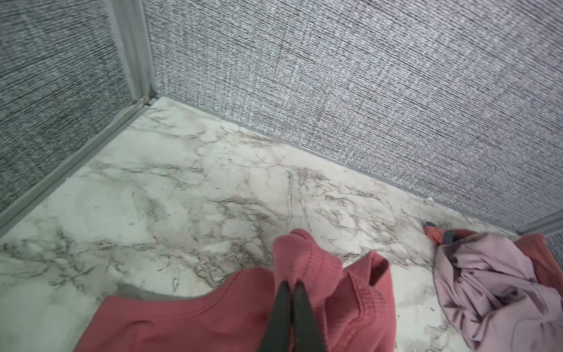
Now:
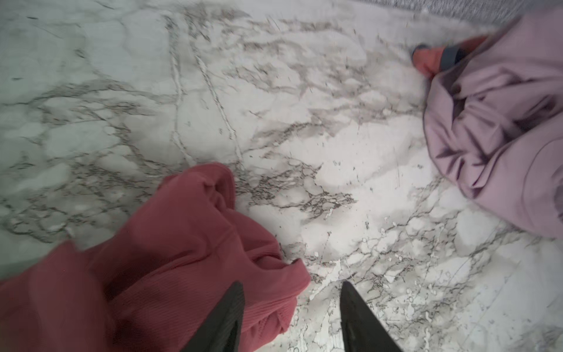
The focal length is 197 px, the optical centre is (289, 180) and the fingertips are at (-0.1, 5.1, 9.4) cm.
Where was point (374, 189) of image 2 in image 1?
[401, 317]
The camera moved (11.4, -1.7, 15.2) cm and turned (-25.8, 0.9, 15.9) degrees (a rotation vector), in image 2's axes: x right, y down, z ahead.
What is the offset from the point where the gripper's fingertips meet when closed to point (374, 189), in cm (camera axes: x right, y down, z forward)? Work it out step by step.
In image 1: (401, 317)
Lens distortion: small
Without the rotation = (401, 317) rotated by (25.8, -0.9, -15.9) degrees = (398, 183)
Disparity in x = 398 - 374 = 24 px
Pixels from centre = 398 - 289 = 109 px
Depth = (focal length · move right - pixels from centre · move ahead) / disparity = (197 · 11.4 - 109 · 15.2) / 24 = (2245.8 - 1656.8) / 24 = 589 / 24 = 24.5 cm
Right of the camera = (x - centre x) · depth / focal length = (374 - 289) · 24.5 / 197 = 10.6 cm
Down from the camera = (y - centre y) · depth / focal length = (189 - 180) · 24.5 / 197 = 1.1 cm
From the fingertips = (right, down, depth) - fingertips = (10.6, 1.1, 24.5) - (-0.1, 5.1, 9.4) = (10.7, -4.0, 15.1) cm
If I closed now, would that point be between the fingertips? no
